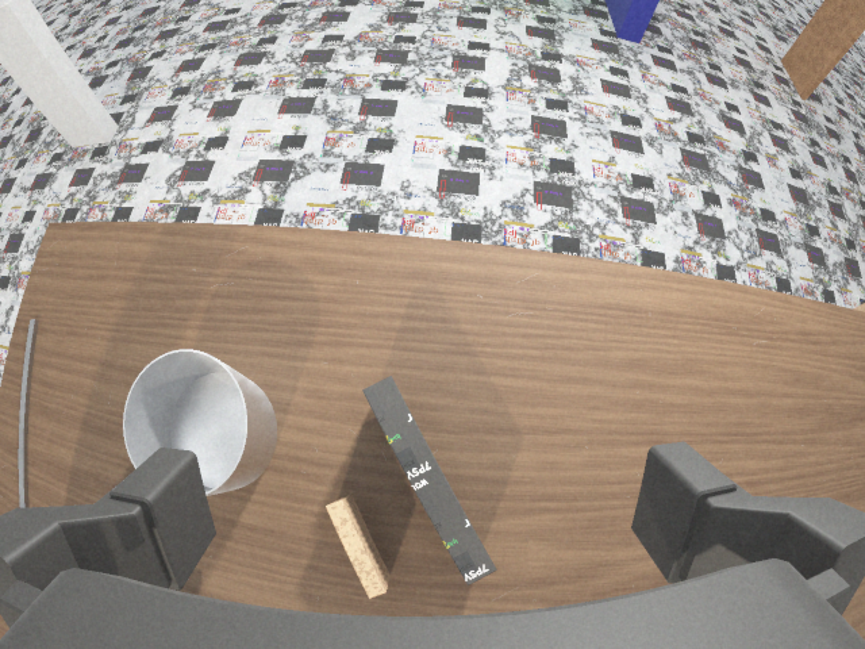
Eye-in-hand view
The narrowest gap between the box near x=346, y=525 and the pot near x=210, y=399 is 0.06 m.
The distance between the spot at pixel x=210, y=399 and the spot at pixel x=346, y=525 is 0.16 m.
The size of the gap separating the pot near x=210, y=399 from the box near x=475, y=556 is 0.08 m.
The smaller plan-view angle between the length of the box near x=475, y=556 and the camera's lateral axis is 62°.
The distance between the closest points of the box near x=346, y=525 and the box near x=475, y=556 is 0.05 m.
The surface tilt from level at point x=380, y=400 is 0°.
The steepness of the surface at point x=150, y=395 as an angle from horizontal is 88°.
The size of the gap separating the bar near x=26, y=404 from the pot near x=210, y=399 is 0.21 m.
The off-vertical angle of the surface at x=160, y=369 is 1°.
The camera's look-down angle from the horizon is 73°.
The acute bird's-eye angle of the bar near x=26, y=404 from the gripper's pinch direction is 86°.
